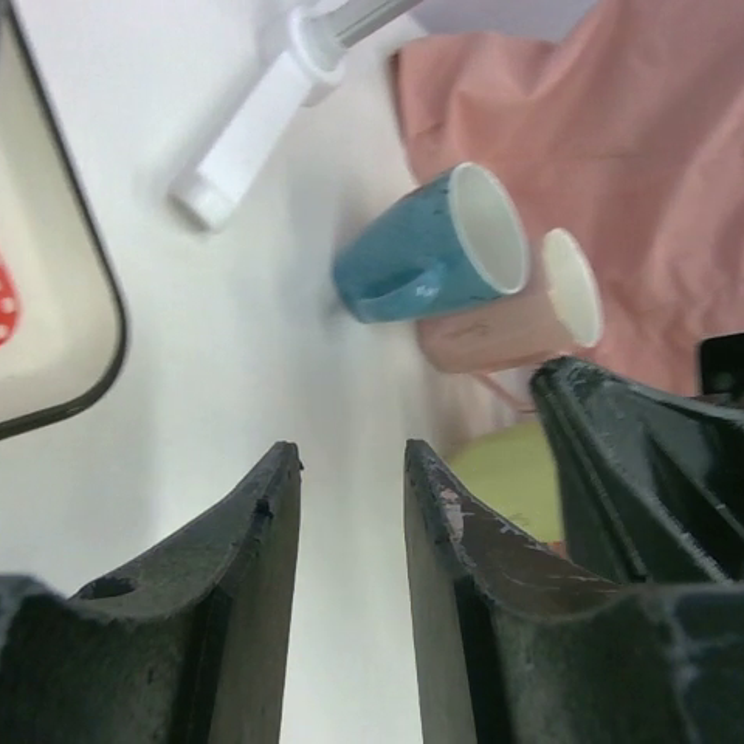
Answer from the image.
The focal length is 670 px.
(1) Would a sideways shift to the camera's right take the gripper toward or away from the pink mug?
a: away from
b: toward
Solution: b
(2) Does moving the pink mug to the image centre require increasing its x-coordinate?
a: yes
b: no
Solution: b
